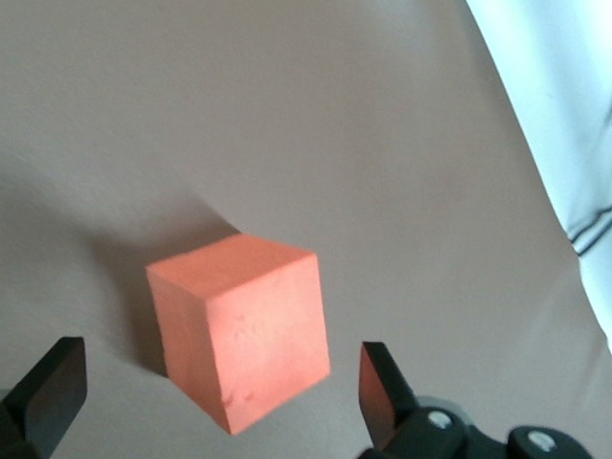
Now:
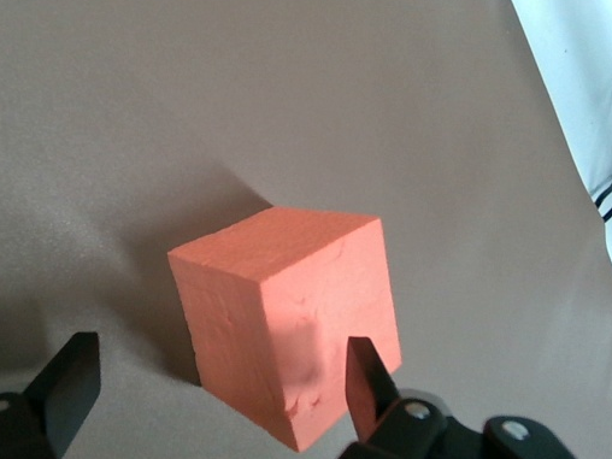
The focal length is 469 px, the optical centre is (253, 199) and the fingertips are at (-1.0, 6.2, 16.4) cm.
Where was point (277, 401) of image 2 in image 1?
[216, 394]
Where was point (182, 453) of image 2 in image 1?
[148, 430]
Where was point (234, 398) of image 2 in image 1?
[189, 389]
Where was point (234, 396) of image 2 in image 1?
[189, 388]
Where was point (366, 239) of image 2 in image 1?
[302, 270]
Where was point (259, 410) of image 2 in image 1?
[205, 400]
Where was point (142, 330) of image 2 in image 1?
[122, 328]
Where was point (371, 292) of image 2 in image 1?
[305, 313]
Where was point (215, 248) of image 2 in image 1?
[182, 268]
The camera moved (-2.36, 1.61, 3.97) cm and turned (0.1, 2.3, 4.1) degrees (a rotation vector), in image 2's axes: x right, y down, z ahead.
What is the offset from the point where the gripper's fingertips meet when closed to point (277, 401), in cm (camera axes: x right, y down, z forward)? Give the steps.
Same point in image 1: (216, 394)
Lens distortion: small
Without the rotation = (216, 394) rotated by (-0.1, -2.3, -4.1) degrees = (211, 398)
Shift in x = 211 - 277 = -66 px
Pixels from centre = 211 - 253 = -42 px
Depth = (focal length * move right - pixels from centre * move ahead) / shift = (469 * (-2.36) - (-42) * 3.97) / (-66) = (-1106.84 - (-166.74)) / (-66) = -940.1 / (-66) = 14.2 cm
Right of the camera = (x - centre x) * depth / focal length = (277 - 253) * 14.2 / 469 = 0.7 cm
Down from the camera = (y - centre y) * depth / focal length = (401 - 199) * 14.2 / 469 = 6.1 cm
From the fingertips = (right, down, depth) - fingertips = (0.7, 6.1, 14.2) - (-1.0, 6.2, 16.4) = (1.7, -0.1, -2.2) cm
Between the fingers? yes
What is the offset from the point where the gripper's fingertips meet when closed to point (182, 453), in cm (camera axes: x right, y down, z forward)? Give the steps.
Same point in image 1: (148, 430)
Lens distortion: small
Without the rotation = (148, 430) rotated by (-0.1, -2.3, -4.1) degrees = (145, 441)
Shift in x = 145 - 182 = -37 px
Pixels from centre = 145 - 253 = -108 px
Depth = (focal length * move right - pixels from centre * move ahead) / shift = (469 * (-2.36) - (-108) * 3.97) / (-37) = (-1106.84 - (-428.76)) / (-37) = -678.08 / (-37) = 18.3 cm
Right of the camera = (x - centre x) * depth / focal length = (182 - 253) * 18.3 / 469 = -2.8 cm
Down from the camera = (y - centre y) * depth / focal length = (453 - 199) * 18.3 / 469 = 9.9 cm
From the fingertips = (right, down, depth) - fingertips = (-2.8, 9.9, 18.3) - (-1.0, 6.2, 16.4) = (-1.8, 3.7, 1.9) cm
Between the fingers? no
